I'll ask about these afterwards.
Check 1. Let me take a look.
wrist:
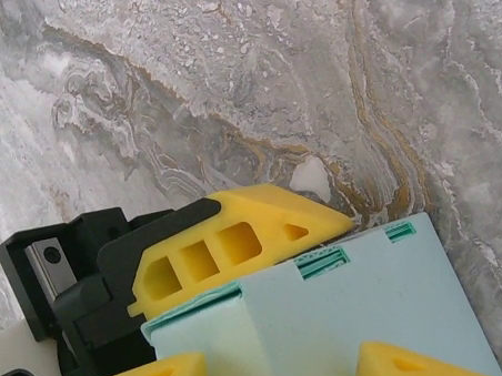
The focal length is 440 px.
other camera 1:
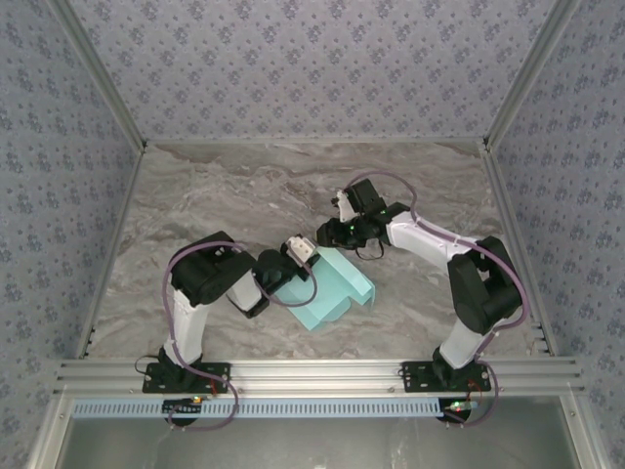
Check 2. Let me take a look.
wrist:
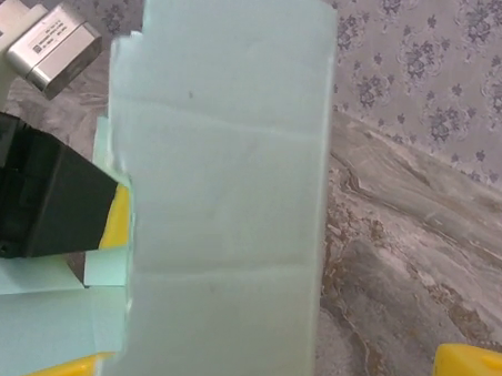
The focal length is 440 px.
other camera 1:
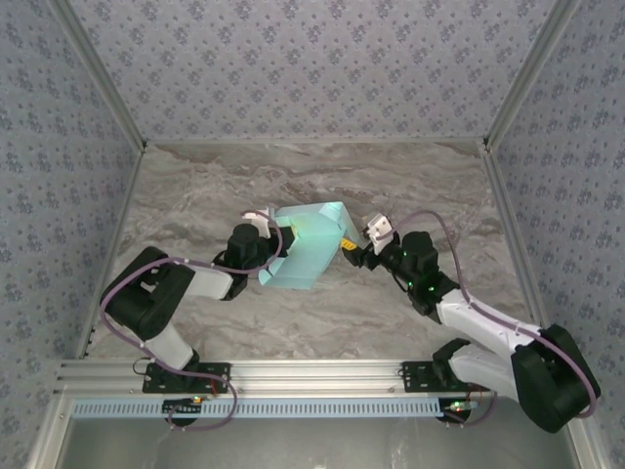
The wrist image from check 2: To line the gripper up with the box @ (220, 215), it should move 0.009 metres to the left and 0.043 metres up.
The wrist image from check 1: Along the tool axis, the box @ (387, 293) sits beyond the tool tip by 0.031 metres.
